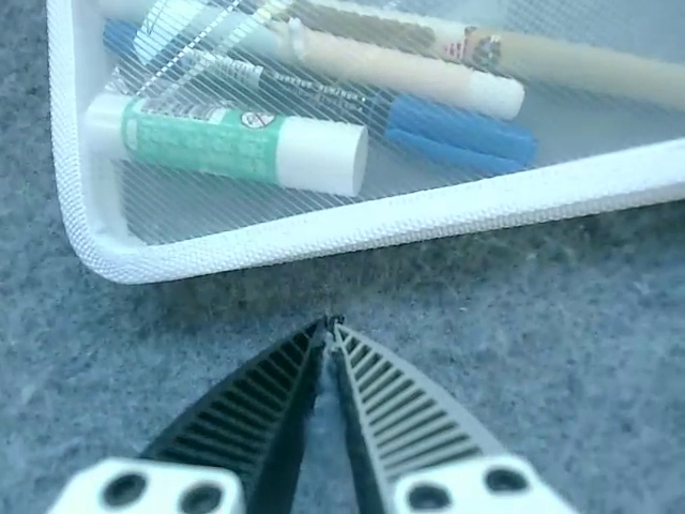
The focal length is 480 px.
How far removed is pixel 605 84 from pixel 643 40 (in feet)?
0.054

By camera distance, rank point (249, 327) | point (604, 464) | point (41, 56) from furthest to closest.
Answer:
point (41, 56)
point (249, 327)
point (604, 464)

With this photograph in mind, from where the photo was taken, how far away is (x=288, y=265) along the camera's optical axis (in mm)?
150

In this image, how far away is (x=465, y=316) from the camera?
0.448 ft

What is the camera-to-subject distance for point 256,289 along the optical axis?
0.150 meters

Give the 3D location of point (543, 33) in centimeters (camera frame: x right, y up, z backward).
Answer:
(5.8, 6.4, -14.0)

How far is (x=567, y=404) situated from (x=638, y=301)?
0.033 meters

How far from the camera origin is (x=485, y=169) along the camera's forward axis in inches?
5.50

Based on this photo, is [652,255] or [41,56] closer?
[652,255]

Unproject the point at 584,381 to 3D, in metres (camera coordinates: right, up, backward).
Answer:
(0.064, -0.033, -0.129)

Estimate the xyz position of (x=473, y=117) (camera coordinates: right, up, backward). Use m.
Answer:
(0.038, 0.041, -0.142)

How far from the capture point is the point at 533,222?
124 mm

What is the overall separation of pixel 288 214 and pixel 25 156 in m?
0.102

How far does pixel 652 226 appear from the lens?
0.130m

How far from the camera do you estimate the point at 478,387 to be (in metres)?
0.134

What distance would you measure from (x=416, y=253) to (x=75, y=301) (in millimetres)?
114

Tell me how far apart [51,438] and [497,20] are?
0.626 ft

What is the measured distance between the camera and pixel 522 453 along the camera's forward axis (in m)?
0.130

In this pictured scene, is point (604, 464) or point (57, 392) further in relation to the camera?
point (57, 392)

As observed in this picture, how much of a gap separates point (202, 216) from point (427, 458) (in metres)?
0.106

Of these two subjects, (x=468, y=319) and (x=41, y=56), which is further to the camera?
(x=41, y=56)

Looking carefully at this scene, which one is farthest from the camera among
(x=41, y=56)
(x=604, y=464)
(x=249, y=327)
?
(x=41, y=56)

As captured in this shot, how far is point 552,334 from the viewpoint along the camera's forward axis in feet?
0.431
